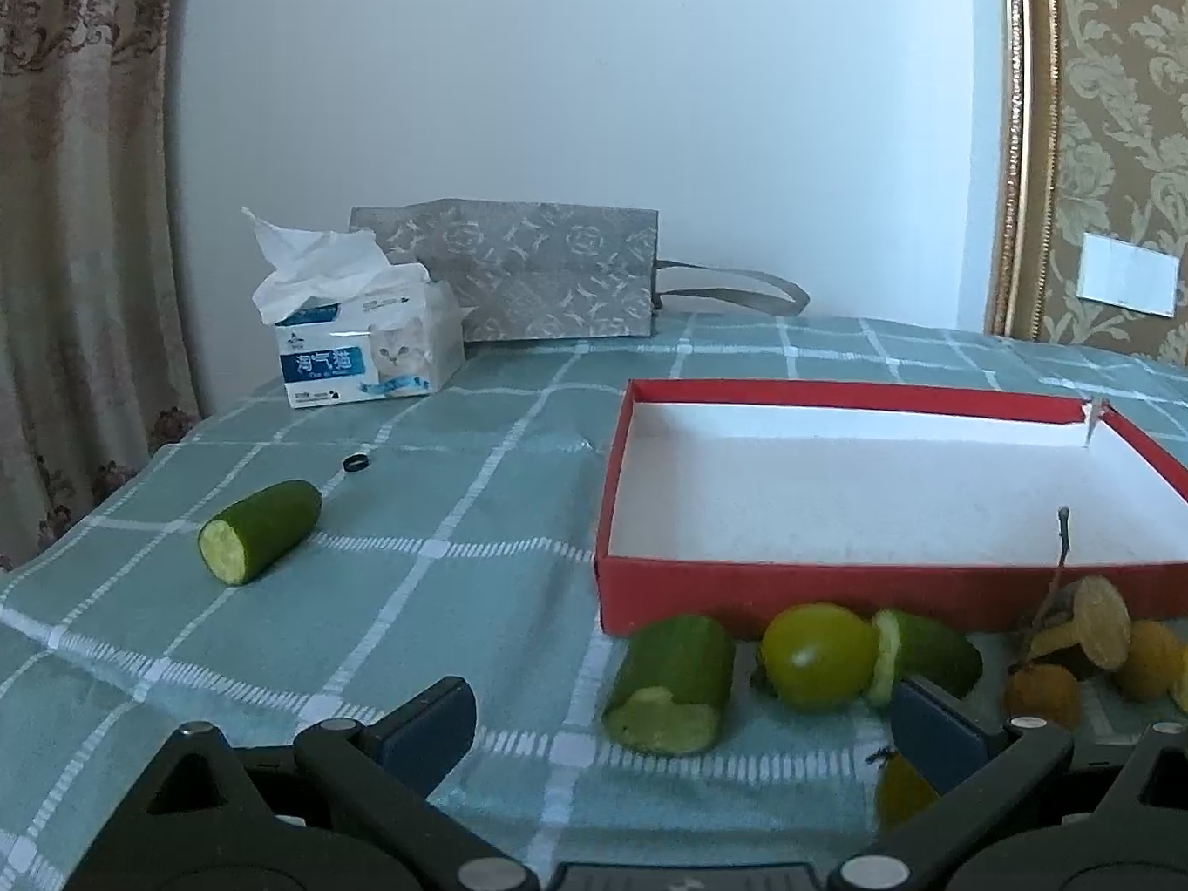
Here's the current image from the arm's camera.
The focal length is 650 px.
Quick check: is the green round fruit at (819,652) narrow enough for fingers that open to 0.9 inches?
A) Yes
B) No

B) No

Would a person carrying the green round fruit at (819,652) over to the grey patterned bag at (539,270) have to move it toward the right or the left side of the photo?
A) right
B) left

B) left

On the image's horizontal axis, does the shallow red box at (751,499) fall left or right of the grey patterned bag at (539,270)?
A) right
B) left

A) right

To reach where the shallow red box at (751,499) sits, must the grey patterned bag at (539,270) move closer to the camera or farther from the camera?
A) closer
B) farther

A) closer

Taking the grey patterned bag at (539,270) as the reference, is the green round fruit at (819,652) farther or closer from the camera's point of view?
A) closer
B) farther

A) closer

